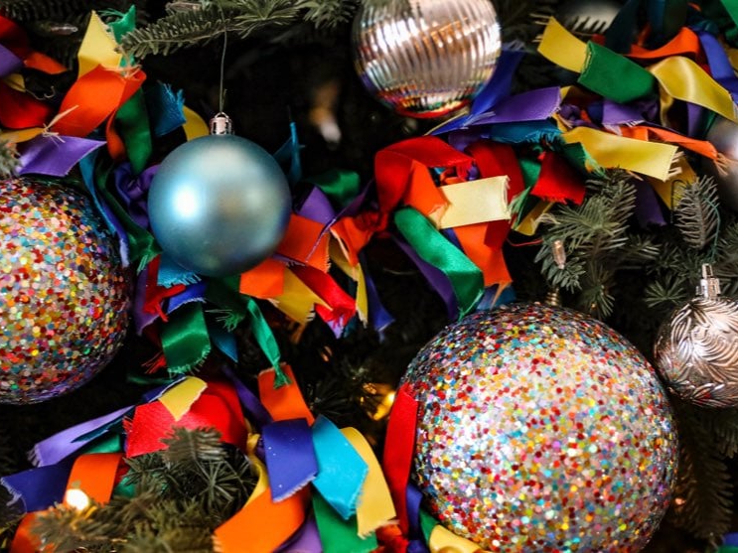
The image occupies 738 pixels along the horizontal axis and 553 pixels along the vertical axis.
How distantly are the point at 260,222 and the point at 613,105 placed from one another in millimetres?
356

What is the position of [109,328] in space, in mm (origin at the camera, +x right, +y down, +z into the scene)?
(-209, 42, 594)

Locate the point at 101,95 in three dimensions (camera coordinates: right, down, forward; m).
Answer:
(-0.21, -0.14, 0.59)

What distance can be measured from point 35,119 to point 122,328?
18 centimetres

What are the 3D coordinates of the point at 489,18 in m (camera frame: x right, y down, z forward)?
(0.09, -0.20, 0.59)

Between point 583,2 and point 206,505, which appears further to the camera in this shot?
point 583,2

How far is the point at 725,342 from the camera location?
25.3 inches

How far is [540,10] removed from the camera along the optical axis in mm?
734

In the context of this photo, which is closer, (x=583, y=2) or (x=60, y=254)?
(x=60, y=254)

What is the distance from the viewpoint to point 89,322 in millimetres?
574

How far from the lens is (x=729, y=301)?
0.67 metres

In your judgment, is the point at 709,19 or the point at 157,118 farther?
the point at 709,19

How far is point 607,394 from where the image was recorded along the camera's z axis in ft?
1.94

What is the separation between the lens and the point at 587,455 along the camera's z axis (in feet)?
1.87

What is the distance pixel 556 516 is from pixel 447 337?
0.55ft

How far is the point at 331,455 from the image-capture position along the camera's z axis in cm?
60

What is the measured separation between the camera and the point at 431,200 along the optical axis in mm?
671

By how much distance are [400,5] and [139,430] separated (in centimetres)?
39

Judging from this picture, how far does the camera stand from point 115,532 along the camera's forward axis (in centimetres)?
52

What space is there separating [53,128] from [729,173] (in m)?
0.59
